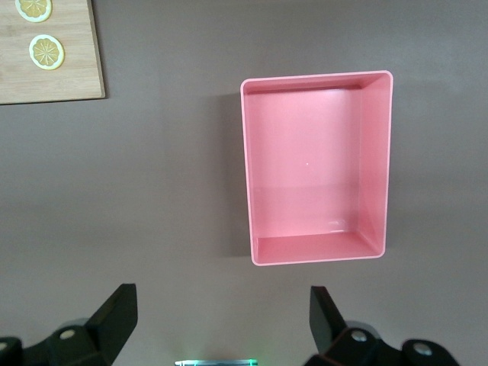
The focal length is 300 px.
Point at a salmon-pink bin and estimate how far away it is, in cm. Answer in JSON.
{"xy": [317, 129], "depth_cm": 57.0}
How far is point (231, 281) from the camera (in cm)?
64.5
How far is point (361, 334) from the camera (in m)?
0.103
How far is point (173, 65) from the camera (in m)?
0.542
